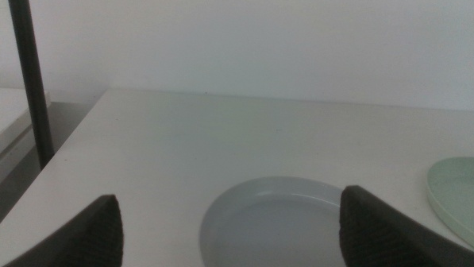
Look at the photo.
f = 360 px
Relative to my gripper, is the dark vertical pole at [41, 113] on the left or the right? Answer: Left
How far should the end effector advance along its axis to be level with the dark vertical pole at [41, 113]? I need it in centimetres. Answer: Approximately 29.5 cm
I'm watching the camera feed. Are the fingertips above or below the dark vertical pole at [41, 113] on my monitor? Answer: Below
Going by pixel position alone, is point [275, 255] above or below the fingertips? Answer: Below
